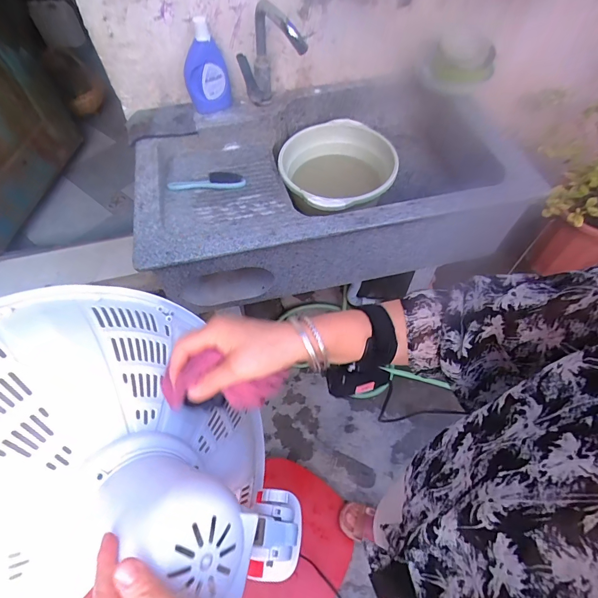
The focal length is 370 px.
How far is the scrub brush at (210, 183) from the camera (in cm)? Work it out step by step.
Opposite edges: (168, 183), (246, 182)
Real size across the view ≈ 18.7 cm
Apparent size = sqrt((246 - 168)^2 + (183 - 182)^2) = 78 px
Depth = focal length * real size / apparent size = 370 * 18.7 / 78 = 88.7 cm
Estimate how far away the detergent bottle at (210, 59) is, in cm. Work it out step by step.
Opposite edges: (193, 17), (214, 113)
Real size across the view ≈ 24.0 cm
Apparent size = sqrt((214 - 193)^2 + (113 - 17)^2) = 98 px
Depth = focal length * real size / apparent size = 370 * 24.0 / 98 = 90.6 cm
